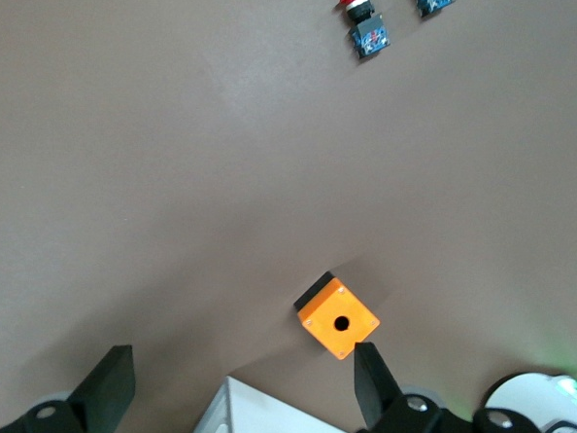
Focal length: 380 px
Query: sideways move needed to align with the orange block? Tell me briefly.
Result: About 9.5 cm to the right, I think.
Query: How far ahead of the fingertips, in the direction they point, is the orange block? Tell me briefly.
Result: 30.6 cm.
